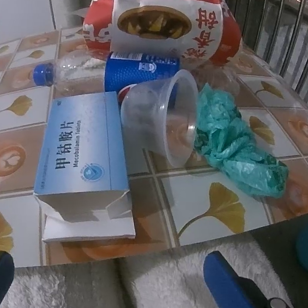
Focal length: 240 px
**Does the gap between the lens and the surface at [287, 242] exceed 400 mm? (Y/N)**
Y

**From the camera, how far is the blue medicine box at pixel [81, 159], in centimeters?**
approx. 17.7 cm

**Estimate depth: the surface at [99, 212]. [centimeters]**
approx. 16.9 cm

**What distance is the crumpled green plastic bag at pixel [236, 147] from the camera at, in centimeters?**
approx. 19.2 cm

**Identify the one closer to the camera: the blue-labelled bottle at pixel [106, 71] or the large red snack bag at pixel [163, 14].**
the large red snack bag

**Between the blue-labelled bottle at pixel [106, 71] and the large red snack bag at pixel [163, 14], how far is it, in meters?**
approx. 0.088 m

